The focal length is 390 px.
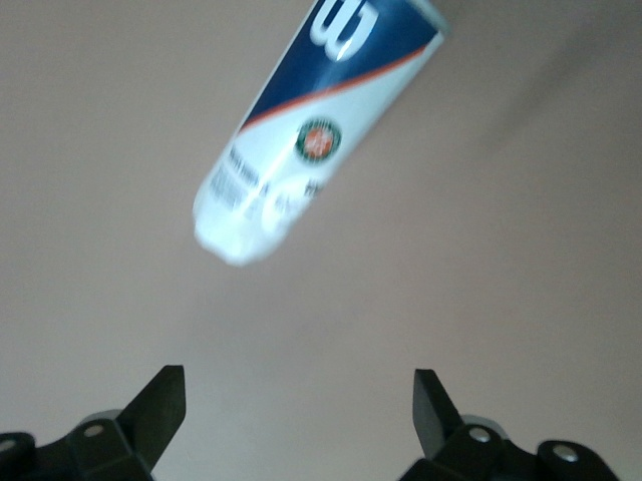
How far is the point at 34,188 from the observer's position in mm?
367

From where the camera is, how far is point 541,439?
1.399 ft

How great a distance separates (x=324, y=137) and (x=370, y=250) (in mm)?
136

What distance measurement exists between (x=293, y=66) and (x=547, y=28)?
0.169m

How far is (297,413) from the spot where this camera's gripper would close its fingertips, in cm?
33.2

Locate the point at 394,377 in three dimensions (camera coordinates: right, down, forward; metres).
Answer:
(0.075, 0.141, 0.414)

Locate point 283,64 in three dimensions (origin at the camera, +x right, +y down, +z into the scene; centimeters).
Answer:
(-2.4, -10.8, 23.1)

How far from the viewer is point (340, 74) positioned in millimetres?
216

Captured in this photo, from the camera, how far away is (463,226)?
32.3 cm

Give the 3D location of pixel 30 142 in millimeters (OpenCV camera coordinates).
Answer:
(-262, -91, 344)

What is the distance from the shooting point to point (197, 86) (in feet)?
0.988

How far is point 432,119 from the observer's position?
28.8cm

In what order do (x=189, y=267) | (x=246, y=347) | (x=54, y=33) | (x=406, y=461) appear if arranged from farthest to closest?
(x=406, y=461)
(x=246, y=347)
(x=189, y=267)
(x=54, y=33)

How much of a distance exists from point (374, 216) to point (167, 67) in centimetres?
20.2

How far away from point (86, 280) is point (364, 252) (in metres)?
0.298

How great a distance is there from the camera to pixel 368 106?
229 millimetres

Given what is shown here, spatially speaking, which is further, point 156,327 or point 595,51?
point 156,327

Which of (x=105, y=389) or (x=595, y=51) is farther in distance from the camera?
(x=105, y=389)

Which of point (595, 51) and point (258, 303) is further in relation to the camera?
point (258, 303)

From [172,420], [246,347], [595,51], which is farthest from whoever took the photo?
[246,347]

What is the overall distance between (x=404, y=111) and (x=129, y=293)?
0.330 m

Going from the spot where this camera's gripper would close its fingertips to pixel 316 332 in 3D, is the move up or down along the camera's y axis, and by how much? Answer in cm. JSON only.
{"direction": "down", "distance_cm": 2.8}

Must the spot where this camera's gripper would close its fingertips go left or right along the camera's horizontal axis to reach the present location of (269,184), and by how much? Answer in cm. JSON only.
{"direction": "left", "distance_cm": 2.6}

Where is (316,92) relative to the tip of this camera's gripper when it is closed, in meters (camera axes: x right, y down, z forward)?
(0.006, -0.150, 0.058)

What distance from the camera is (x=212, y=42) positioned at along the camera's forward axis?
28.5cm

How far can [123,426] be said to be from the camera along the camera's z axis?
11.3 centimetres

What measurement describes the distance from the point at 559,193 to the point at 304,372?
0.302 meters
